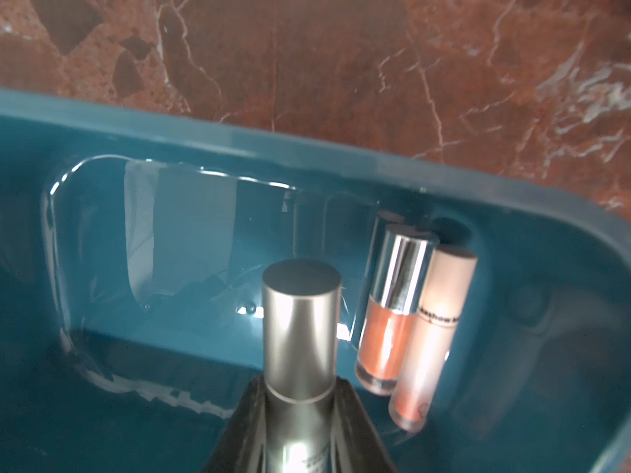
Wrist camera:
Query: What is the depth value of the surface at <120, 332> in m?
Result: Depth: 0.150 m.
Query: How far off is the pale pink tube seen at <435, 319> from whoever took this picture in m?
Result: It's about 0.123 m away.
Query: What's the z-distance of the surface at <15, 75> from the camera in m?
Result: I'd estimate 0.115 m.
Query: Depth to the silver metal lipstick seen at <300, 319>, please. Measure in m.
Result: The camera is 0.069 m from the silver metal lipstick seen at <300, 319>.
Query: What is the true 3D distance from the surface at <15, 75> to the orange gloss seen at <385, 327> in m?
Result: I get 0.205 m.
